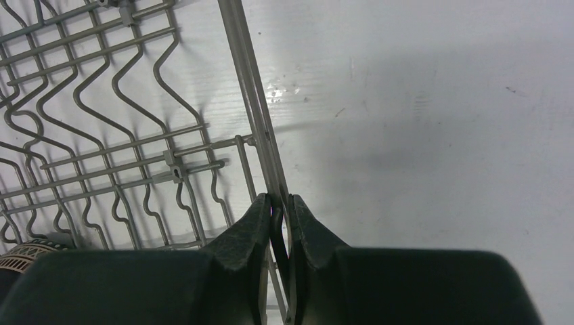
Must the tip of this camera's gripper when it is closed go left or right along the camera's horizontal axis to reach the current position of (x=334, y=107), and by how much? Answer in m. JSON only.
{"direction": "right", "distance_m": 0.037}

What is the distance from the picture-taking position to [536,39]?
0.17 metres

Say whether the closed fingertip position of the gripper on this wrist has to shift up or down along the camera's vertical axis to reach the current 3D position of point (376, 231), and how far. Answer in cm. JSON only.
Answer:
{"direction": "down", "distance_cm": 3.3}

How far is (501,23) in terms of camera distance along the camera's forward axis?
174 millimetres

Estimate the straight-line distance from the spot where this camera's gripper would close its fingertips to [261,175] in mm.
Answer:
70

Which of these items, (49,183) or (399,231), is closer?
(399,231)

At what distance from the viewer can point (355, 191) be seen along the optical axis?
0.21 meters

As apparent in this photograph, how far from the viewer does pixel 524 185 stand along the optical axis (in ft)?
0.63

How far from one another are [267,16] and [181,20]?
0.06 m

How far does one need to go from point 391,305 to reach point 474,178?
0.20 metres

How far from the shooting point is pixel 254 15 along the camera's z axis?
19.5 centimetres

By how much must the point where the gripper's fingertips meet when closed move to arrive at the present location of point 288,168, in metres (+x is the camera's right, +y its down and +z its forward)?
(0.005, -0.013, 0.065)

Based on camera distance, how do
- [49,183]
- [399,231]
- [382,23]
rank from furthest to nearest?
[49,183] → [399,231] → [382,23]

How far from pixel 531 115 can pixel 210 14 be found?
218mm

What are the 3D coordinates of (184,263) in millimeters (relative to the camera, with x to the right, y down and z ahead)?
(-11, 11, 33)

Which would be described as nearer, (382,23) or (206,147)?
(382,23)

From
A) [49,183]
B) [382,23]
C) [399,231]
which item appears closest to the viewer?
[382,23]

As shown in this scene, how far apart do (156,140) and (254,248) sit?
0.18 m

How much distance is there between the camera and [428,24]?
0.18 m

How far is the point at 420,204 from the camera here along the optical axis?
0.20 metres

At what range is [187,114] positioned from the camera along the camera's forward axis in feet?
0.71

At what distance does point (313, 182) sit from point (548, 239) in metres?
0.16

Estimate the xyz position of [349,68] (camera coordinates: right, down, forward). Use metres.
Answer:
(0.043, -0.061, 0.193)

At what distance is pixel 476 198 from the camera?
0.650 feet

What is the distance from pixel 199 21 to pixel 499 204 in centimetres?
24.0

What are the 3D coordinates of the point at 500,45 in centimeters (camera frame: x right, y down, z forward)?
(13.1, -7.1, 17.6)
